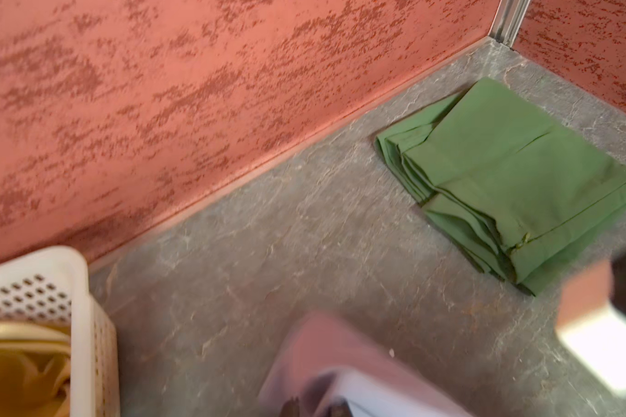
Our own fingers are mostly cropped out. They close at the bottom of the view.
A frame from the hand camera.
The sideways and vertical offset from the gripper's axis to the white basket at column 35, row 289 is 26.8 centimetres to the left and 8.7 centimetres down.
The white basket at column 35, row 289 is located 33.6 centimetres from the end effector's fingertips.
